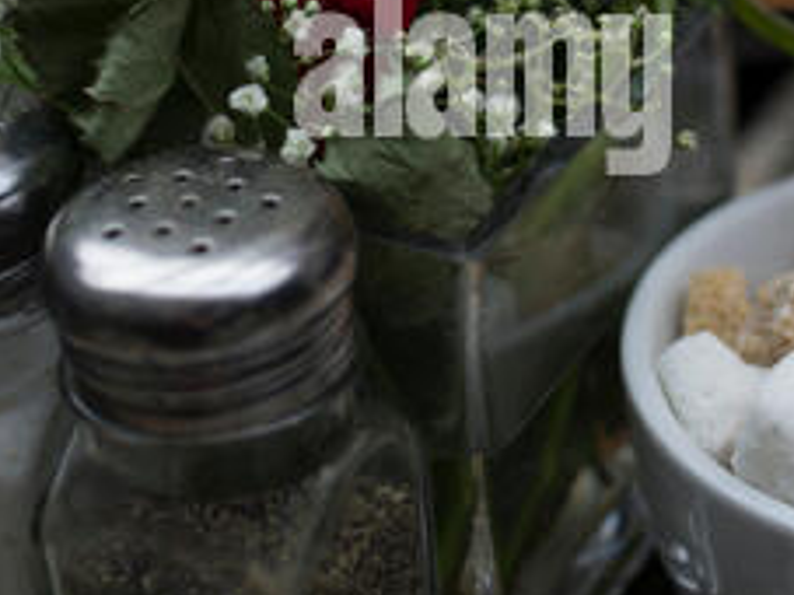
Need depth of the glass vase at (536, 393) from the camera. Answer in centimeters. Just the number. 36.4
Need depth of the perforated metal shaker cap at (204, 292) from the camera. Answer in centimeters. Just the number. 30.6
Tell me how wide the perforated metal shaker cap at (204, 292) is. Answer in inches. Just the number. 1.4
